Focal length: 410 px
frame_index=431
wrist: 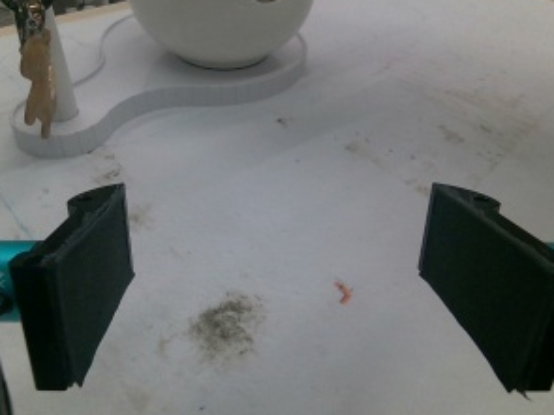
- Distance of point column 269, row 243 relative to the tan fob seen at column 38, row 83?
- 13.8 centimeters
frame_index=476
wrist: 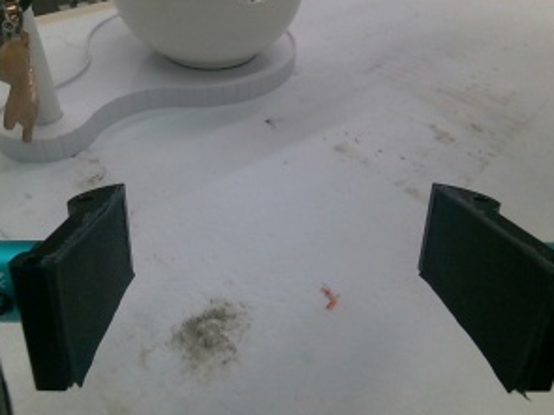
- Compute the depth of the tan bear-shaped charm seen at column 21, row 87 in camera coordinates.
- 18.6 centimeters
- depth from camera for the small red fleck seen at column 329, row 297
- 18.5 centimeters
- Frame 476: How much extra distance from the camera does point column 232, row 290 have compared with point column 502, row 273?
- 9.8 centimeters
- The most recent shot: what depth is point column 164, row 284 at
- 17.8 centimeters
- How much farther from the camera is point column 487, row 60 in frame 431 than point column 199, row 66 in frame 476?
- 11.5 centimeters
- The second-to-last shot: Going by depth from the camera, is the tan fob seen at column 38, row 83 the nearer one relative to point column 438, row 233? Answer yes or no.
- no
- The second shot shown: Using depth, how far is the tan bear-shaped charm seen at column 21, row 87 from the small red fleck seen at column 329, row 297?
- 17.7 centimeters
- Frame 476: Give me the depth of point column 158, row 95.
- 27.3 centimeters
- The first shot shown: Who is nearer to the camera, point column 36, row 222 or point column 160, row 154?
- point column 36, row 222
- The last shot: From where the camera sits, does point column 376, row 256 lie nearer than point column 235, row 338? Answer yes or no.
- no
